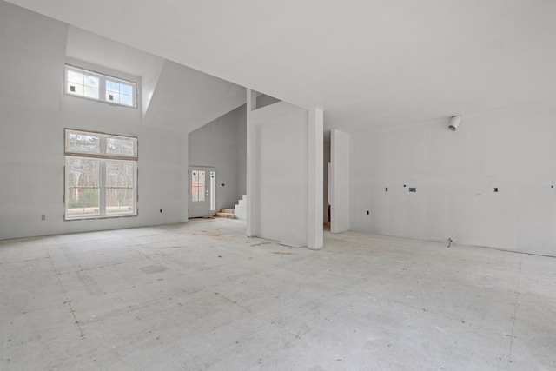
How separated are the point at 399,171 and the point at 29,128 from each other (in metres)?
9.11

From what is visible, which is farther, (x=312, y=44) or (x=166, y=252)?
(x=166, y=252)

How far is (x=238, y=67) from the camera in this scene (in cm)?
351

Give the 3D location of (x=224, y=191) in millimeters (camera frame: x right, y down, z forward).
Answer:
(-2274, 259, 11367)

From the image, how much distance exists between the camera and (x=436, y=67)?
3.49 m

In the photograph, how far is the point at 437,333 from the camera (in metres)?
2.28

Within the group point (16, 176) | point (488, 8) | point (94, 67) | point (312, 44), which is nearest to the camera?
point (488, 8)

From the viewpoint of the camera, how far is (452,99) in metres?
4.71

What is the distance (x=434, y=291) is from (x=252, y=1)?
366 centimetres

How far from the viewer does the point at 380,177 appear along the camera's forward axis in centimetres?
713

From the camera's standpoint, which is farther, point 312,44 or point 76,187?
point 76,187

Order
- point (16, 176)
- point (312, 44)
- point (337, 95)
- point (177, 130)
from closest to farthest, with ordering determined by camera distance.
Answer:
point (312, 44)
point (337, 95)
point (16, 176)
point (177, 130)

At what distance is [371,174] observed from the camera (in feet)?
24.0

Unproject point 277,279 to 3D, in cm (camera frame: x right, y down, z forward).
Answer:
(-1, 127, 360)

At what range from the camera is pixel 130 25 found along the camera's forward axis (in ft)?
8.52

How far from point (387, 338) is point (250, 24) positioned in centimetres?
311

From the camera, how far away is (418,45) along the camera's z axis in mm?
2975

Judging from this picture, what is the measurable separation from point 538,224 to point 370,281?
12.8 feet

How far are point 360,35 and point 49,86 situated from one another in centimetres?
698

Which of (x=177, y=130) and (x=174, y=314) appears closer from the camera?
(x=174, y=314)

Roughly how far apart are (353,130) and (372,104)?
2306mm

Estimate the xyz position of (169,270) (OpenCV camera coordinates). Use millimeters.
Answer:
(-1599, 1259, 3949)

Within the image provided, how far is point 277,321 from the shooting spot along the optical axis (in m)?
2.46
